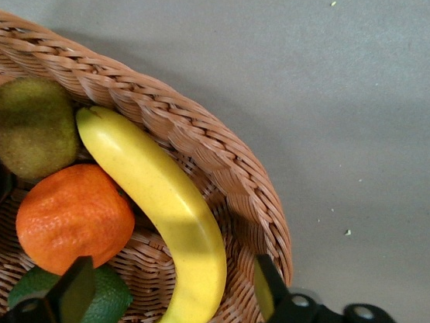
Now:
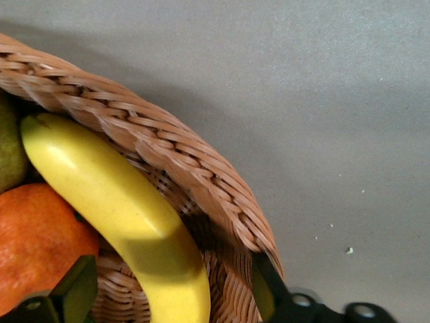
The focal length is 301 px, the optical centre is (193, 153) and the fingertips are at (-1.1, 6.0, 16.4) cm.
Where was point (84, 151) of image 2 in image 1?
[129, 137]
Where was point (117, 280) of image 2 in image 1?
[145, 252]
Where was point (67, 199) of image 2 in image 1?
[113, 176]
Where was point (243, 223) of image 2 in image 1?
[259, 197]
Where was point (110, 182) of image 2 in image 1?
[149, 163]
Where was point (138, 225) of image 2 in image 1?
[170, 199]
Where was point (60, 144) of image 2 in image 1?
[109, 130]
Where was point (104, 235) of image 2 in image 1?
[142, 207]
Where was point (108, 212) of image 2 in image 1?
[146, 187]
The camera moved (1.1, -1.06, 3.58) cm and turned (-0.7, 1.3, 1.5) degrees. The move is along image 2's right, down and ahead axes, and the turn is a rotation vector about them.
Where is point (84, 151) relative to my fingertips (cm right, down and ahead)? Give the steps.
Same point in image 1: (129, 137)
Lens distortion: small
Without the rotation = (129, 137) rotated by (0.7, -1.3, -1.5) degrees = (121, 135)
Disparity in x = 121 − 84 = 37 px
Pixels from centre = 121 − 193 = -72 px
Depth = (focal length × move right − pixels from centre × move ahead) ÷ disparity = (301 × 1.1 − (-72) × 3.58) ÷ 37 = (331.1 − (-257.76)) ÷ 37 = 588.86 ÷ 37 = 15.9 cm
Right of the camera = (x − centre x) × depth ÷ focal length = (84 − 193) × 15.9 ÷ 301 = -5.8 cm
Down from the camera = (y − centre y) × depth ÷ focal length = (151 − 153) × 15.9 ÷ 301 = -0.1 cm
Offset = (right, down, depth) − fingertips = (-5.8, -0.1, 15.9) − (-1.1, 6.0, 16.4) = (-4.7, -6.1, -0.5) cm
Would closing now pinch that exact spot? no
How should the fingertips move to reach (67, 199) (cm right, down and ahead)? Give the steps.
Same point in image 1: (113, 176)
Lens distortion: small
Without the rotation = (113, 176) rotated by (0.7, -1.3, -1.5) degrees = (106, 175)
Disparity in x = 106 − 67 = 39 px
Pixels from centre = 106 − 193 = -87 px
Depth = (focal length × move right − pixels from centre × move ahead) ÷ disparity = (301 × 1.1 − (-87) × 3.58) ÷ 39 = (331.1 − (-311.46)) ÷ 39 = 642.56 ÷ 39 = 16.5 cm
Right of the camera = (x − centre x) × depth ÷ focal length = (67 − 193) × 16.5 ÷ 301 = -6.9 cm
Down from the camera = (y − centre y) × depth ÷ focal length = (199 − 153) × 16.5 ÷ 301 = 2.5 cm
Offset = (right, down, depth) − fingertips = (-6.9, 2.5, 16.5) − (-1.1, 6.0, 16.4) = (-5.8, -3.5, 0.1) cm
Would closing now pinch that exact spot? no
